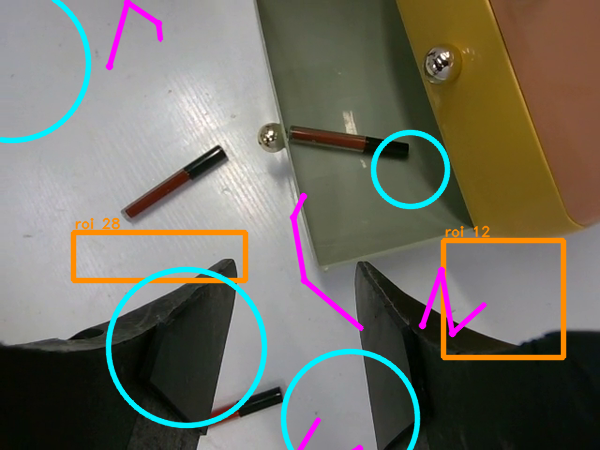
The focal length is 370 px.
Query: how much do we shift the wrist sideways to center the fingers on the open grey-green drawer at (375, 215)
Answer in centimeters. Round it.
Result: 6 centimeters to the right.
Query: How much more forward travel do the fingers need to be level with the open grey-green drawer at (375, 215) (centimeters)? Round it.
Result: 13 centimeters.
